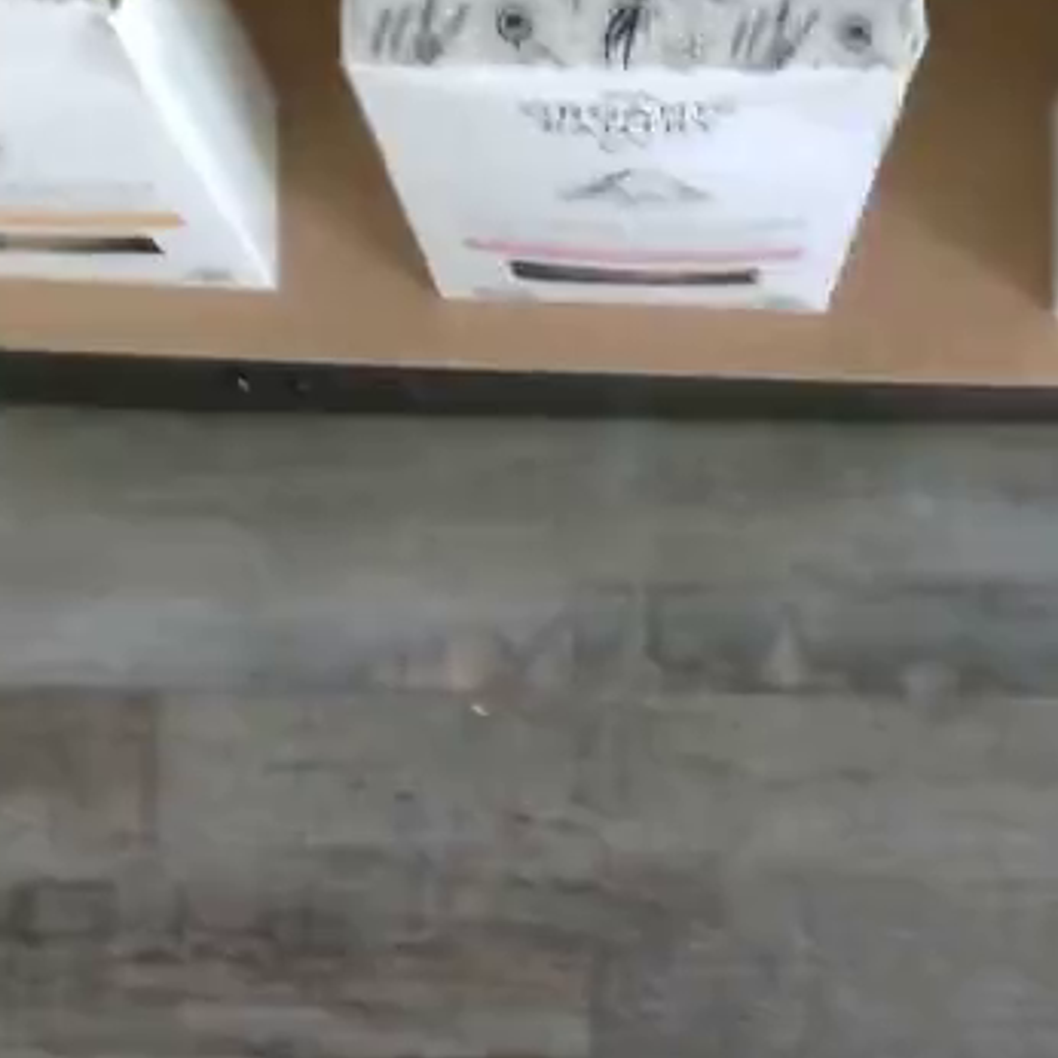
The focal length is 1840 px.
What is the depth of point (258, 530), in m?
0.634
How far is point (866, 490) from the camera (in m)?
0.637
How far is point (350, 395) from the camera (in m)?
0.621
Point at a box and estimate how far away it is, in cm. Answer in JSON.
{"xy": [652, 129], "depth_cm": 41.6}
